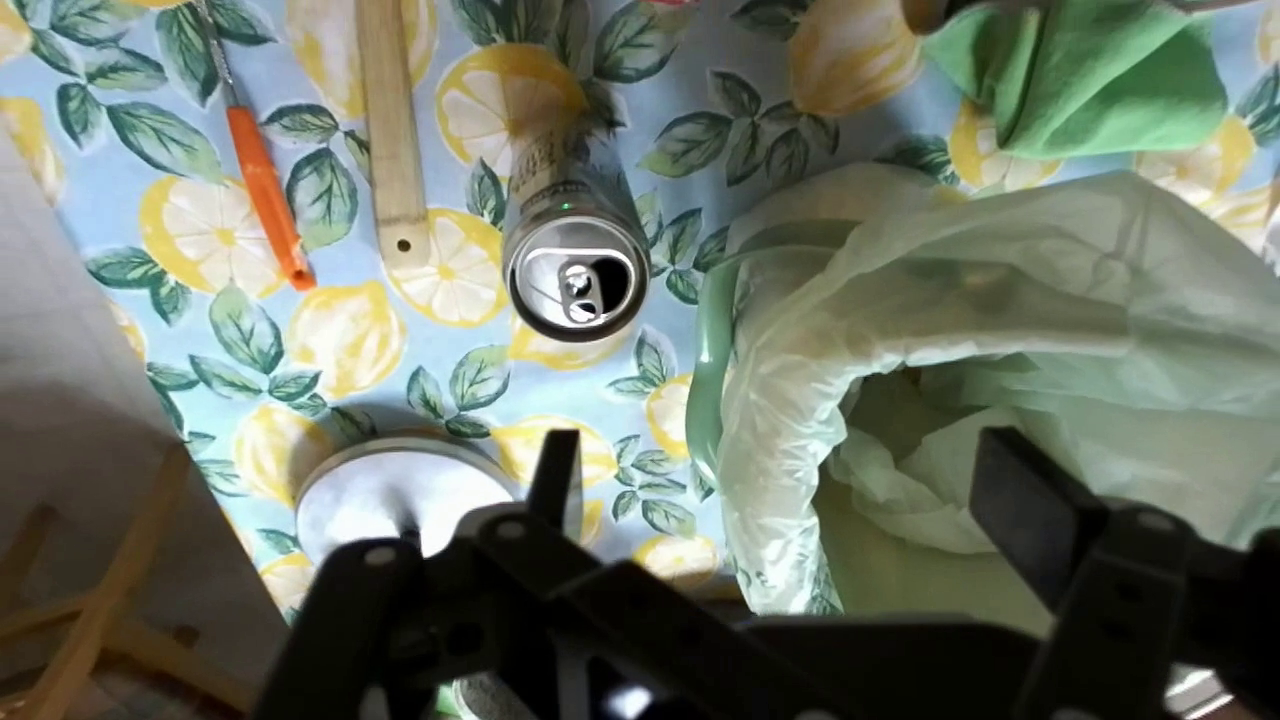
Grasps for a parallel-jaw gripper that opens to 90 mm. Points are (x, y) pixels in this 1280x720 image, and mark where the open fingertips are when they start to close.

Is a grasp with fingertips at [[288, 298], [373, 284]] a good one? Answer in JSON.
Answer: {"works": false, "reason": "slips"}

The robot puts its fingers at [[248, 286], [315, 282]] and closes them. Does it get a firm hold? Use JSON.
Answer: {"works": false, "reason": "off_balance"}

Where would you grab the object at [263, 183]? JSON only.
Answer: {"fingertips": [[238, 205], [310, 200]]}

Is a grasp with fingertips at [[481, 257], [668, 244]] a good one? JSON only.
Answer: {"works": true}

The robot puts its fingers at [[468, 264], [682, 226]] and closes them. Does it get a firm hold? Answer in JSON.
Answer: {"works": true}

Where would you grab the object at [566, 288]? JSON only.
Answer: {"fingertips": [[479, 252], [669, 237]]}

